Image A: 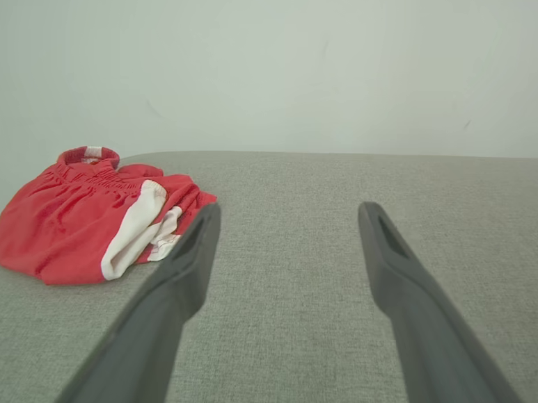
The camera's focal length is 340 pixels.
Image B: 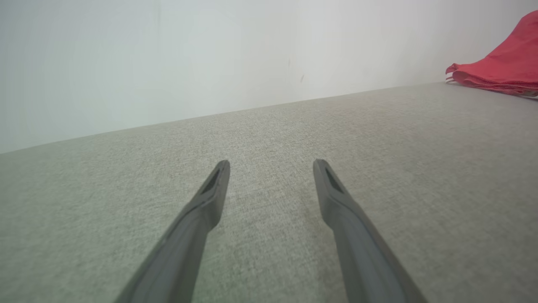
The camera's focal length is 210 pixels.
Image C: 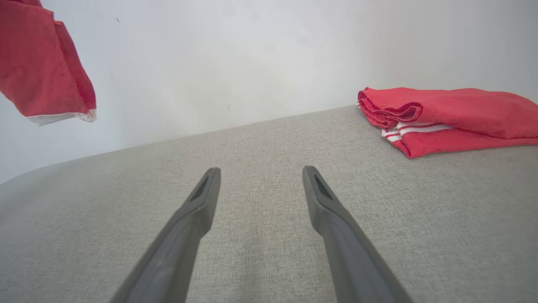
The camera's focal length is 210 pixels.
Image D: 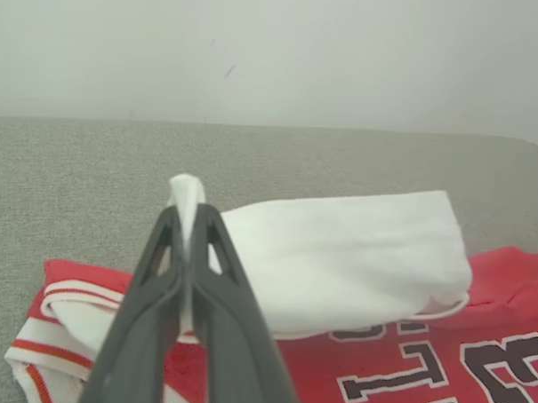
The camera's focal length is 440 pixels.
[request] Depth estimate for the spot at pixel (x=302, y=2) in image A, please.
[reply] 53.6 cm
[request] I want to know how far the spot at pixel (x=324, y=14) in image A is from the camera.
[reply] 54.0 cm
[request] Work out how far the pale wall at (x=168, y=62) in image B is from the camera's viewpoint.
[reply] 36.7 cm
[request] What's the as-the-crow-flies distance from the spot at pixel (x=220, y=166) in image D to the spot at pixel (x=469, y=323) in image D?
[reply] 19.6 cm
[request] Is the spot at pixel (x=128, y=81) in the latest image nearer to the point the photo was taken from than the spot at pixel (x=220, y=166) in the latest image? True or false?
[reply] false
